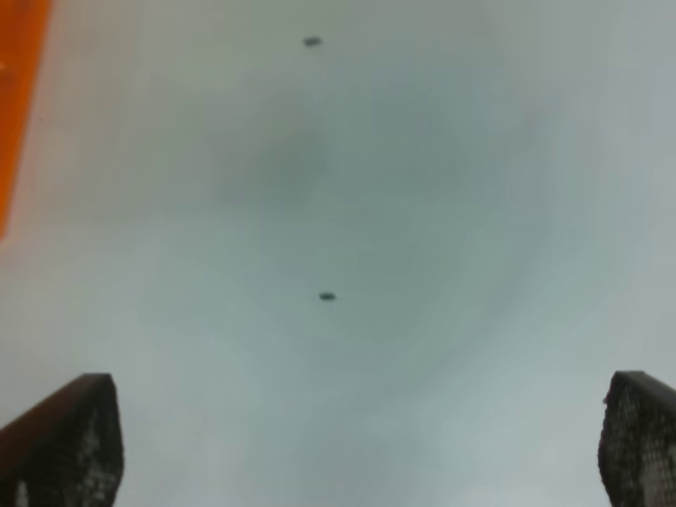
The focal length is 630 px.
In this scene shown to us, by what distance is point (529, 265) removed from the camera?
312 mm

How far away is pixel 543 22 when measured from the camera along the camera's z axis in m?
0.31

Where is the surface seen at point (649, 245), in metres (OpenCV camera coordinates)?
(0.151, -0.006, 0.310)

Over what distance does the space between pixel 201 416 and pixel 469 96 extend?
0.676 ft

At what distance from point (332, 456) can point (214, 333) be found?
0.280 feet

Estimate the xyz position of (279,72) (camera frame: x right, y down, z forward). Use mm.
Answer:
(-27, -90, 310)

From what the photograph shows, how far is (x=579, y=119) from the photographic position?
1.010 feet

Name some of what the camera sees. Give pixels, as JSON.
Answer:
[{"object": "rack", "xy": [16, 106]}]

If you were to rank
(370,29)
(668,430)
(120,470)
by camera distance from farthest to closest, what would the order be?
(370,29) > (120,470) > (668,430)

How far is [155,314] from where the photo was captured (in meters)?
0.32

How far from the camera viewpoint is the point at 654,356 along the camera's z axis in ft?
1.03

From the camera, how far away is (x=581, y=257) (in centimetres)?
31.1

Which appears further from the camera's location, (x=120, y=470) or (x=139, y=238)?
(x=139, y=238)

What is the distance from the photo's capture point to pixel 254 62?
0.31m

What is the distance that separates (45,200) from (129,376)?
97mm

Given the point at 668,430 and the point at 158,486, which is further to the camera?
the point at 158,486

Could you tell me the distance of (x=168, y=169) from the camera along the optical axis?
0.32 metres
